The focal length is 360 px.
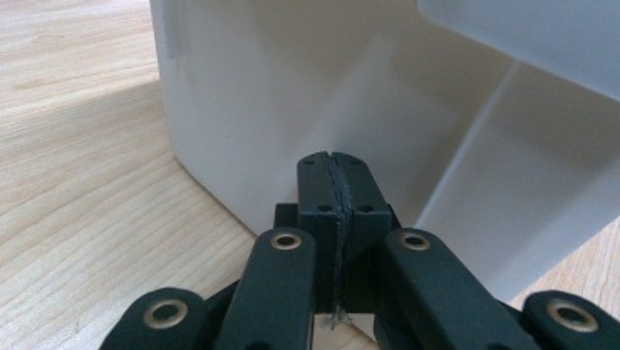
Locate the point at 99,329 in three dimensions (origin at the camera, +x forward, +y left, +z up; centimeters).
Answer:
(12.4, 7.4, -5.4)

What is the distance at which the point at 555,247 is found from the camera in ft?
0.254

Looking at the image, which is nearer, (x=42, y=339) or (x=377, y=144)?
(x=377, y=144)

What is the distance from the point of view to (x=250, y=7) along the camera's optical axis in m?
0.096

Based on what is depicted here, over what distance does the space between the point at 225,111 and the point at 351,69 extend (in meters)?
0.066

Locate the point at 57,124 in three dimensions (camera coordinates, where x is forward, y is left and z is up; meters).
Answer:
(0.194, 0.141, 0.028)

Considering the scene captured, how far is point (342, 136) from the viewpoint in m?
0.098

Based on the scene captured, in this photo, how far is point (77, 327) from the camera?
0.123 metres

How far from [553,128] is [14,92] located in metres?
0.264

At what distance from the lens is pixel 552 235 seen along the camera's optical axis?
76 millimetres

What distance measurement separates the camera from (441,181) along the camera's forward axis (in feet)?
0.279

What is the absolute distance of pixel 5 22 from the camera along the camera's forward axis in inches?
10.31

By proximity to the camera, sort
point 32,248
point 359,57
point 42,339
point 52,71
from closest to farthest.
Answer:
point 359,57, point 42,339, point 32,248, point 52,71

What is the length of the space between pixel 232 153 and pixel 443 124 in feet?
0.310

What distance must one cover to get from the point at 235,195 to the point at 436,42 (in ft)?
0.376

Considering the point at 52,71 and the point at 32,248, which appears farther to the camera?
the point at 52,71

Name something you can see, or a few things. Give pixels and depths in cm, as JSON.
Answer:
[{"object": "white wall", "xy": [275, 79], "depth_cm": 10.3}]

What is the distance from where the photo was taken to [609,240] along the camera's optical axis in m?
0.214
